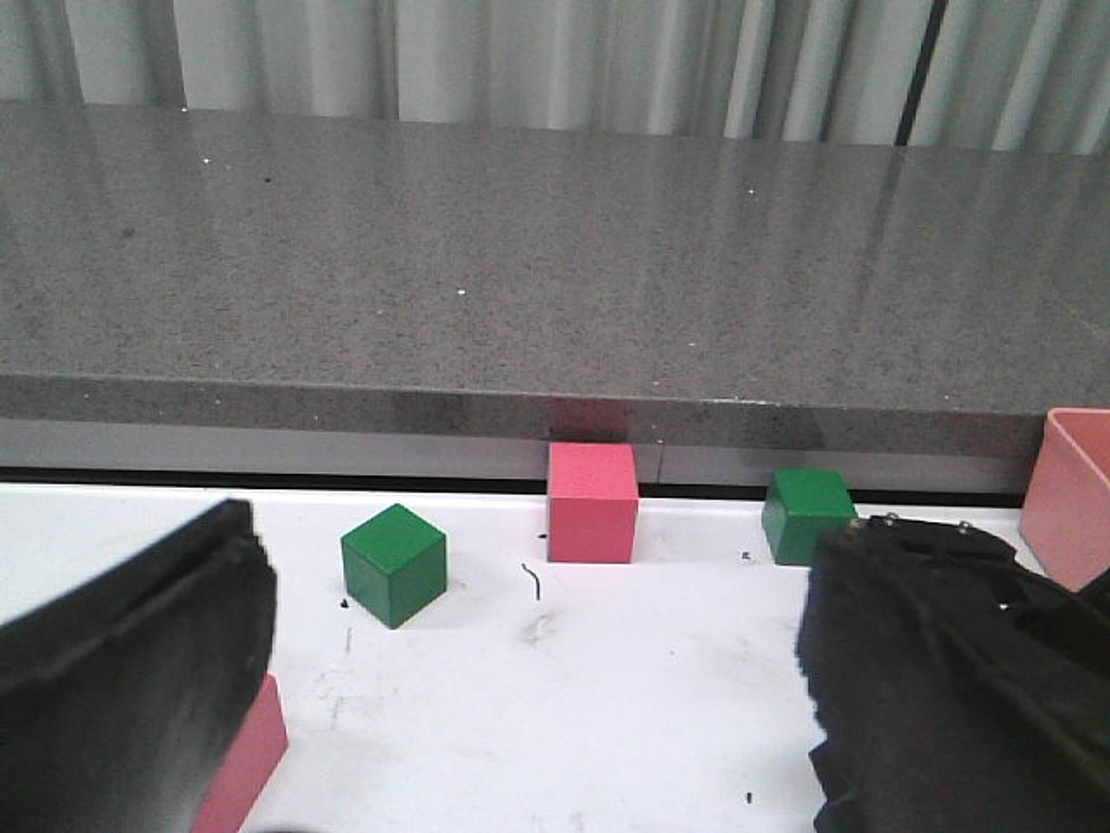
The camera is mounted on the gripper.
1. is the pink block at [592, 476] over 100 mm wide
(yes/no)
No.
